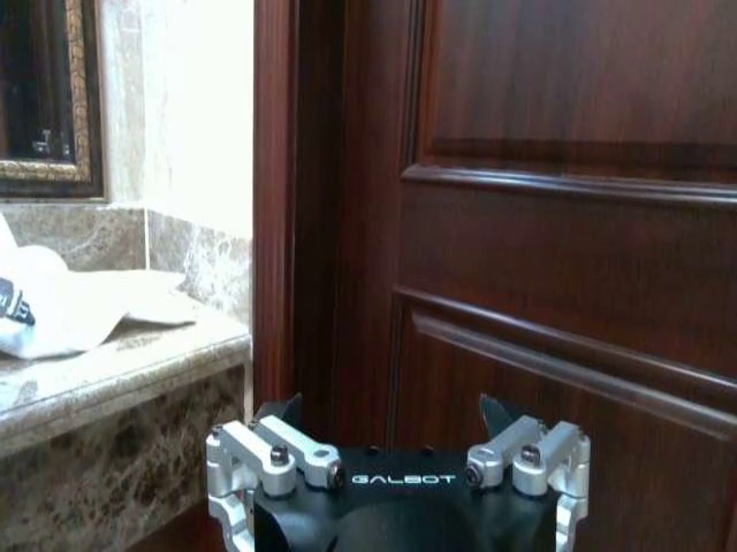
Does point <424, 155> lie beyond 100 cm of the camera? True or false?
false

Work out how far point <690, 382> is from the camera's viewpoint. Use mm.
356 mm

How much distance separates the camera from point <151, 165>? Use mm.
736 mm

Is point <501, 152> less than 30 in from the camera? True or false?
true

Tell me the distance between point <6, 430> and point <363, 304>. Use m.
0.414 m

